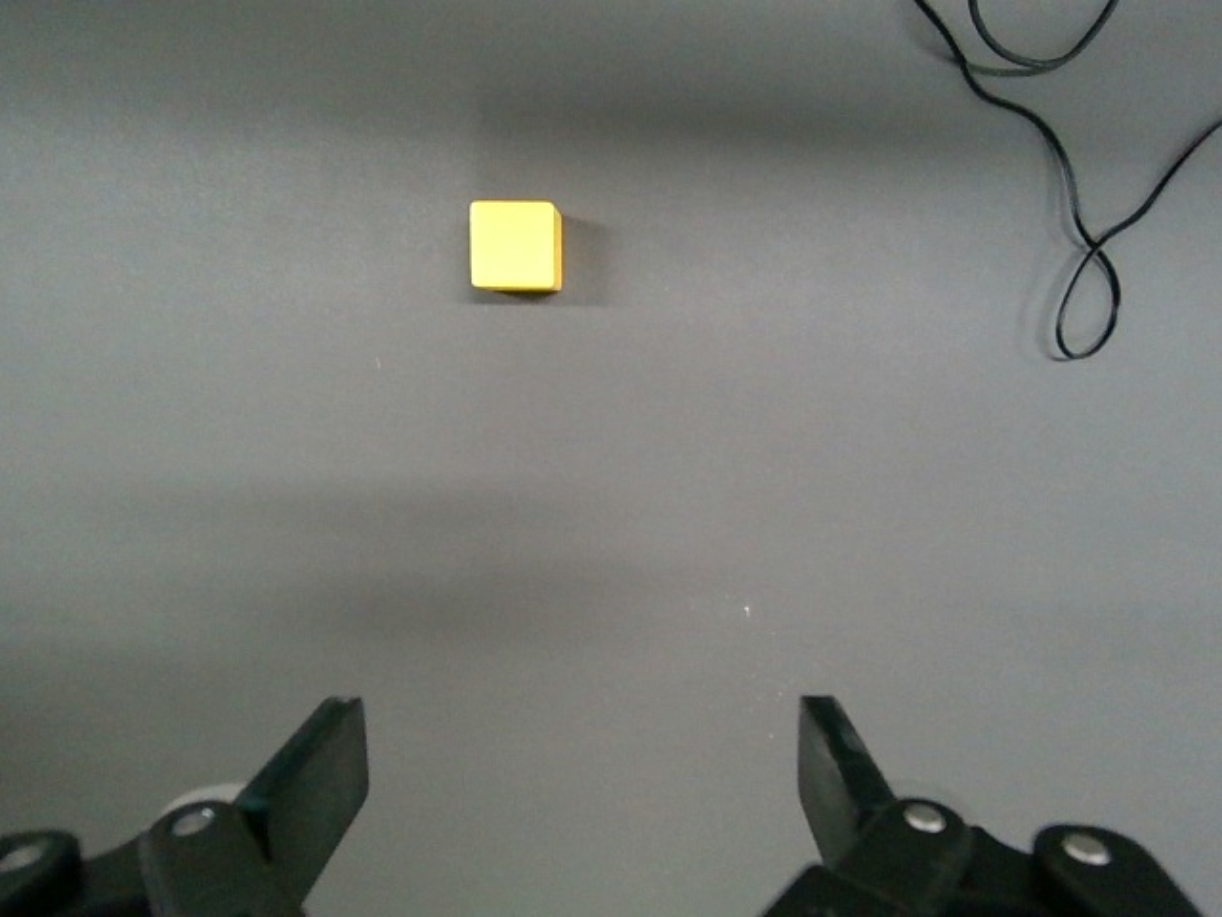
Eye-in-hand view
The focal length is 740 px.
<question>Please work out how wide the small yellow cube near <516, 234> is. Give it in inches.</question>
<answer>2.1</answer>
